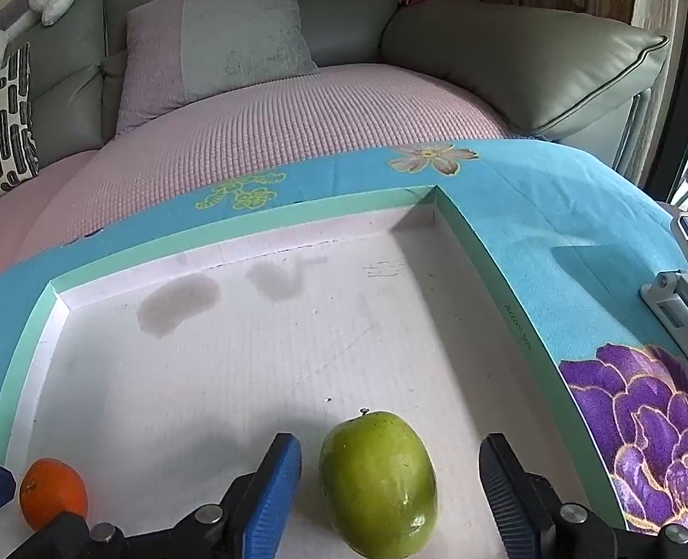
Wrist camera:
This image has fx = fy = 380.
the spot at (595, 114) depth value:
39 cm
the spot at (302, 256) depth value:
24 cm
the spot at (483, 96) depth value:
47 cm
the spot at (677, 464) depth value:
10 cm
